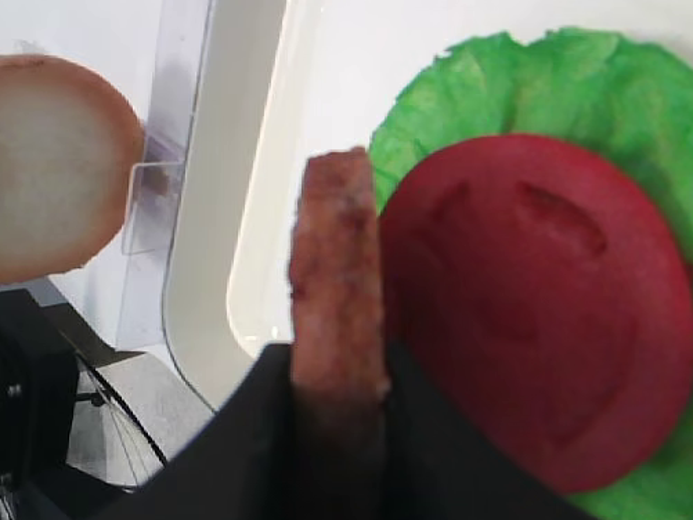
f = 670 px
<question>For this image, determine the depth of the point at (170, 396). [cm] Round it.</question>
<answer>Roughly 234 centimetres.</answer>
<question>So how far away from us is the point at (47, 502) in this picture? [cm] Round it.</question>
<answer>Roughly 44 centimetres.</answer>
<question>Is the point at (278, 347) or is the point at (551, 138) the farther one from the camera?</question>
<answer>The point at (551, 138).</answer>
